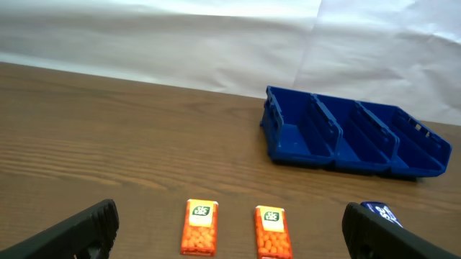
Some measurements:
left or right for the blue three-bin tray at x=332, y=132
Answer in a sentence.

The blue three-bin tray at x=332, y=132 is positioned to the gripper's right.

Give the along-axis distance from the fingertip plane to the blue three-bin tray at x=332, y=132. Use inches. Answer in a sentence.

The along-axis distance from the fingertips to the blue three-bin tray at x=332, y=132 works out to 11 in.

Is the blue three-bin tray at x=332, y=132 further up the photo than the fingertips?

Yes.

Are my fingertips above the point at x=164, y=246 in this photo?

Yes.

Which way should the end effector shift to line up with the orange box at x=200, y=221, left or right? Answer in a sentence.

Relative to my fingers, the orange box at x=200, y=221 is on my left.

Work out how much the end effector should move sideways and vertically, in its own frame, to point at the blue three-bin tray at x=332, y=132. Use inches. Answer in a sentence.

It's 6 in to the right and 4 in down in the gripper's frame.

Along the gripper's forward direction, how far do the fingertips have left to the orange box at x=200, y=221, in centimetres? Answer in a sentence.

Measured along the approach axis, the fingertips are short of the orange box at x=200, y=221 by 12 cm.

